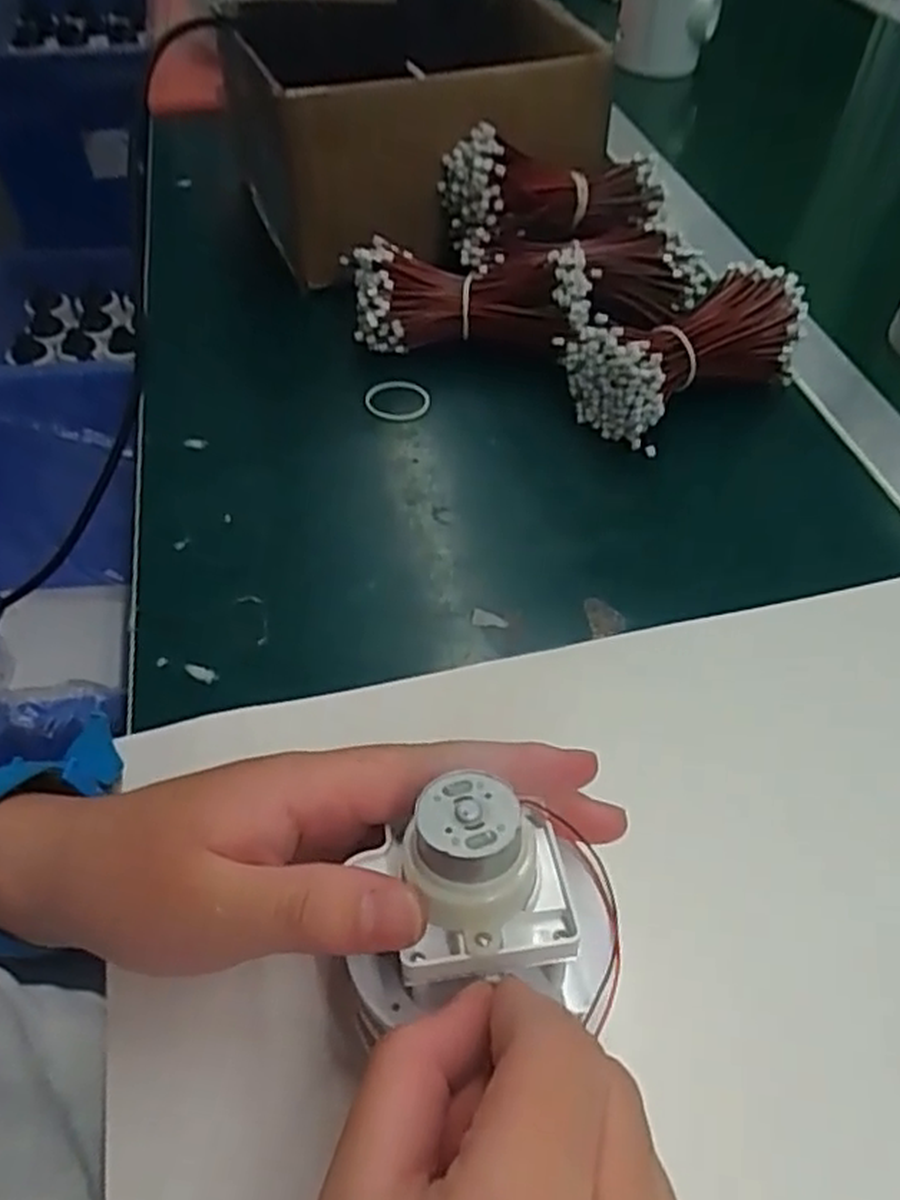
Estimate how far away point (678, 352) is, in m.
0.394
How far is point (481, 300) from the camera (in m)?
0.416
